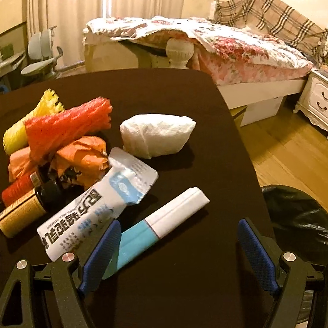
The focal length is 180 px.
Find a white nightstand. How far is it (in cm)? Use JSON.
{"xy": [325, 99], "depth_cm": 118.8}
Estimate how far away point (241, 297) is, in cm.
9.4
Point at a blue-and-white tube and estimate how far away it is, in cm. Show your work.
Position in the image: (162, 222)
Endpoints: (142, 220), (158, 241)
Apparent size = sqrt((158 - 142)^2 + (241 - 220)^2) = 26 px
True size: about 1.7 cm
Distance from the camera = focal length * true size / apparent size = 180 * 1.7 / 26 = 11.8 cm
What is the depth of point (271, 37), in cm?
112.2
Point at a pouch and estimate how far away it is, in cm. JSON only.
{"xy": [92, 216], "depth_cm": 10.1}
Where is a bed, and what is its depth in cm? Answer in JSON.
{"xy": [223, 47], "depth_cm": 55.3}
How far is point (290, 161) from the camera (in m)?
1.07
